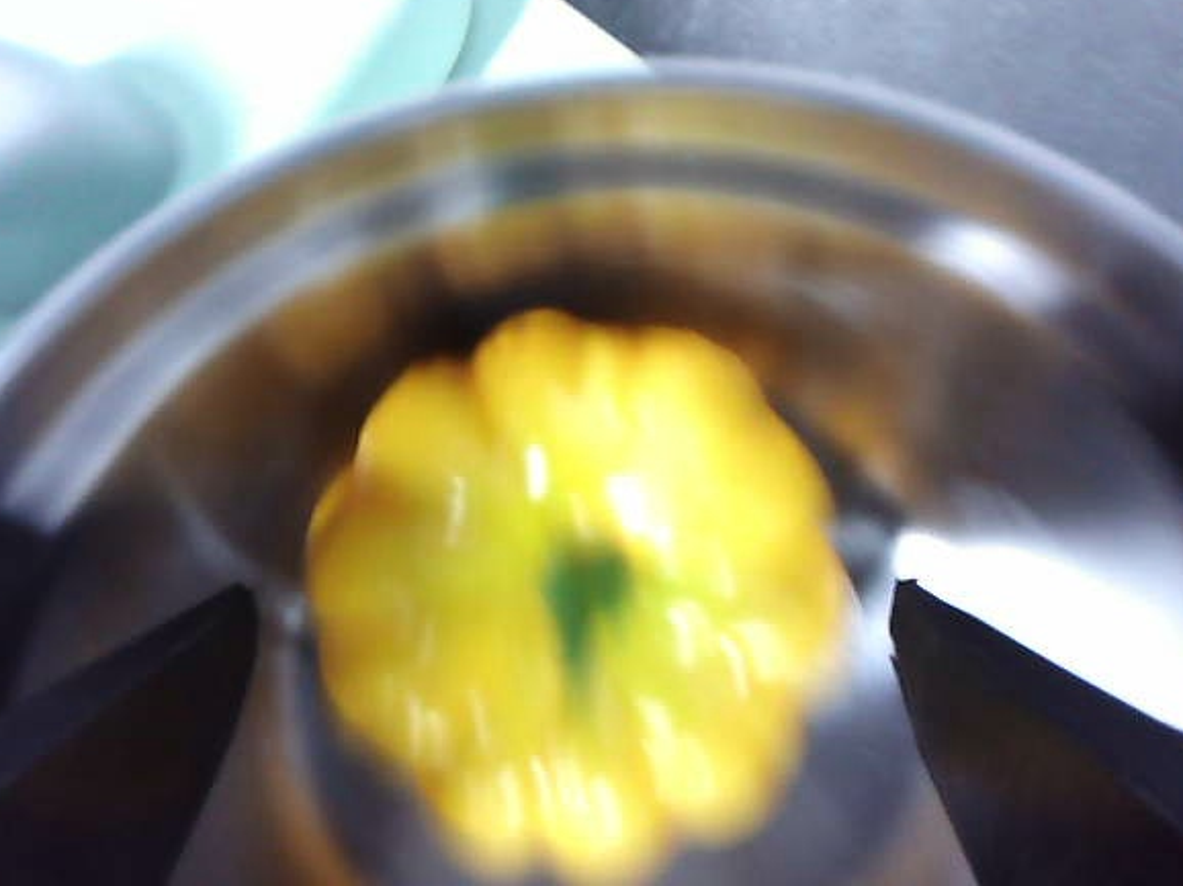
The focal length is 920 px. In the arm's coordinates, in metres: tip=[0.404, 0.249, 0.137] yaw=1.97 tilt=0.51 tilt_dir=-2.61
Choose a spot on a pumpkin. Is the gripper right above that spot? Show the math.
Pumpkin: at (578, 702)
Going straight down, the gripper lands at: (580, 613)
Offset right in the image ~ 0.000 m
Offset up in the image ~ -0.010 m
Image right, in the arm's axes = (cos(yaw), sin(yaw)) = (cos(1.97), sin(1.97)) = (-0.389, 0.921)
Image up, in the arm's axes = (-sin(yaw), cos(yaw)) = (-0.921, -0.389)
Move = offset right * image right + offset up * image up = 0.000 * (-0.389, 0.921) + (-0.010) * (-0.921, -0.389) = (0.009, 0.004) m
Goal = tip + move = (0.404, 0.249) + (0.009, 0.004) = (0.413, 0.253) m
Length of the move = sqrt(0.009**2 + 0.004**2) = 0.010 m
Lined up (within 0.02 m)? 0.010 < 0.02, so yes
